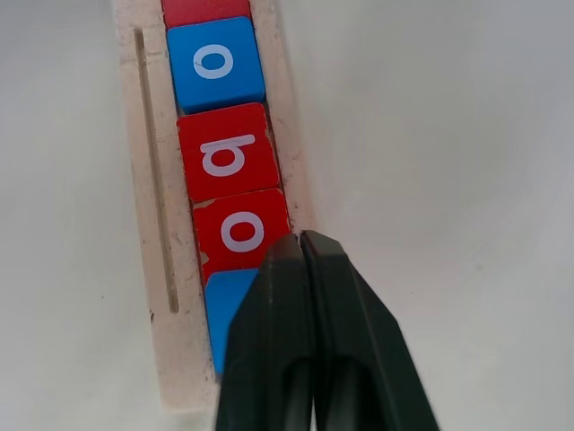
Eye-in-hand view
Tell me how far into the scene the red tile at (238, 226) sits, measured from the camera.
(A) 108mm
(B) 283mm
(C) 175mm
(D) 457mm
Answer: A
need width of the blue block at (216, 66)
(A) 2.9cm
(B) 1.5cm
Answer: A
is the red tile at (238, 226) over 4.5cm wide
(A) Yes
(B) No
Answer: B
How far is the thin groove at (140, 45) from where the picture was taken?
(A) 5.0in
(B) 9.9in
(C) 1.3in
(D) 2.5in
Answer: A
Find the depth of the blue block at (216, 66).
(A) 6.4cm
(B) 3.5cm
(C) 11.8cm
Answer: C
